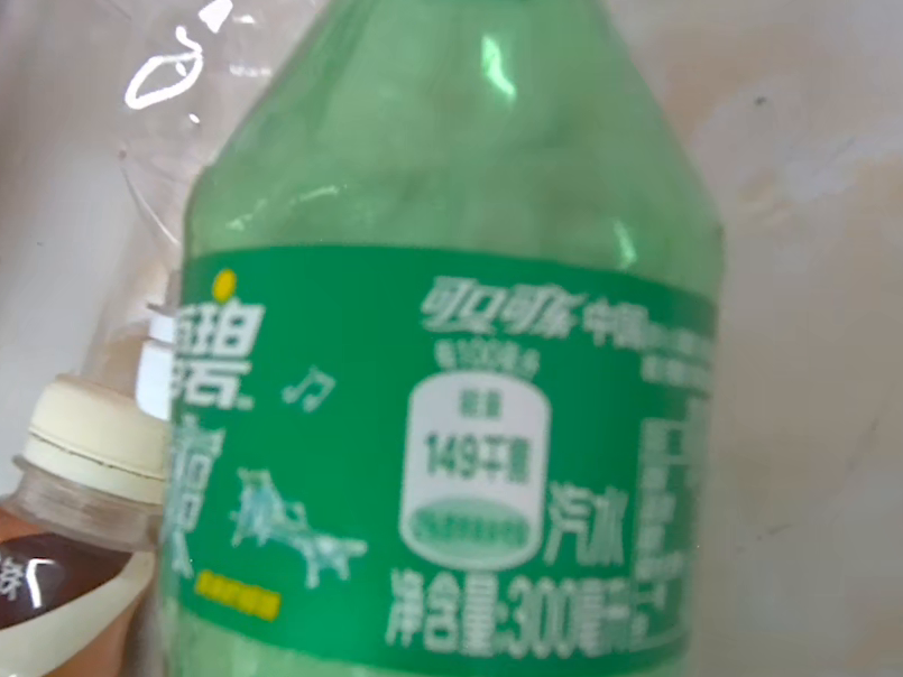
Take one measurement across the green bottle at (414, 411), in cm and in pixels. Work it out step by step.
Physical span ~ 4.8 cm
Edges: (174, 394), (705, 433)
Span in pixels = sqrt((705 - 174)**2 + (433 - 394)**2) = 532 px
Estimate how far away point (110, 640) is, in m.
0.16
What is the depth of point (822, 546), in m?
0.12
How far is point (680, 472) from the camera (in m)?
0.07
